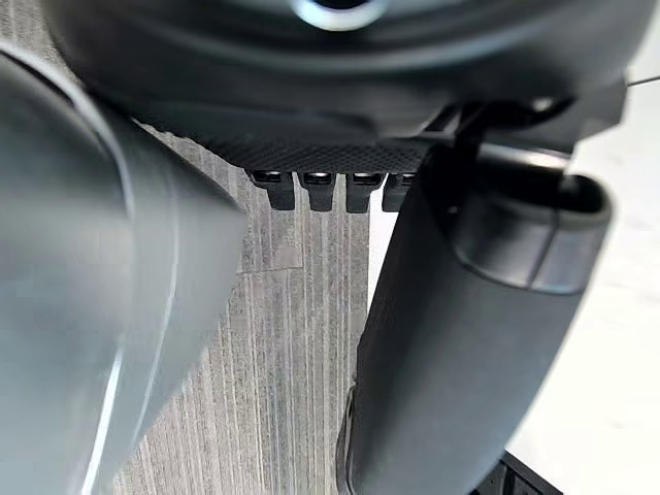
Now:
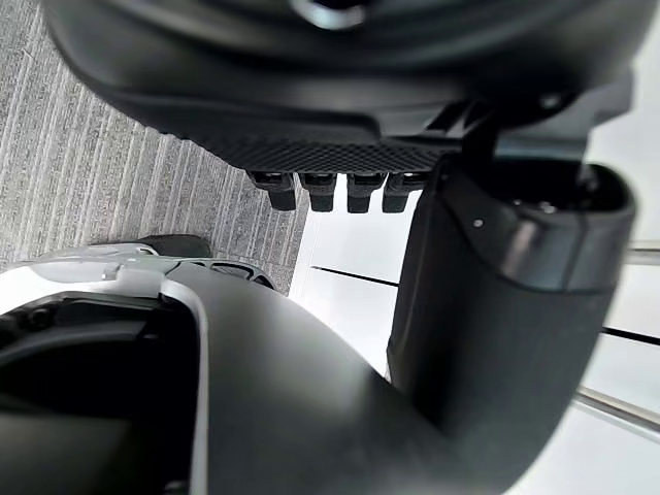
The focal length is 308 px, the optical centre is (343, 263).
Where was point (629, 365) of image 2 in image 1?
out of view
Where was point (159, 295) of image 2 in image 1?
out of view
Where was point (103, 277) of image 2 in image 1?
out of view
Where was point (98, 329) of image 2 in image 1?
out of view
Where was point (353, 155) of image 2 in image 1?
on the gripper
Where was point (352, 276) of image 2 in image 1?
hidden
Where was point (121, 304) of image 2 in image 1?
out of view
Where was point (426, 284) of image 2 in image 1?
on the gripper
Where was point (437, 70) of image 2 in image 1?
on the gripper
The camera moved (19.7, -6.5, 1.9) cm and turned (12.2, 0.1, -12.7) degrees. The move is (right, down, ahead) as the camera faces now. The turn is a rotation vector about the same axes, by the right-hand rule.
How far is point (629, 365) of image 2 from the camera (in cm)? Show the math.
Same point in image 1: out of view, so can't triangulate
Depth ≈ 14.5 cm
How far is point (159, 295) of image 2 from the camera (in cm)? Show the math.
Same point in image 1: out of view, so can't triangulate
Depth ≈ 9.3 cm
